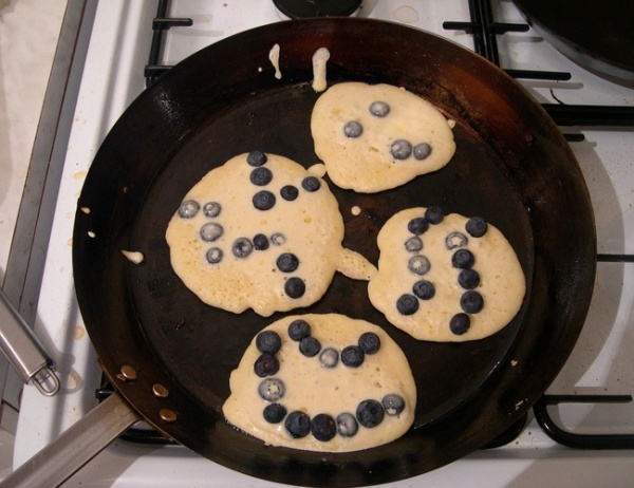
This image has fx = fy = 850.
### Judging by the image, how wide do you think the pancake with blueberries located at (261, 236) is in m?
0.089

### What's the z-distance of the pancake with blueberries located at (261, 236) from the camera in m?
0.484

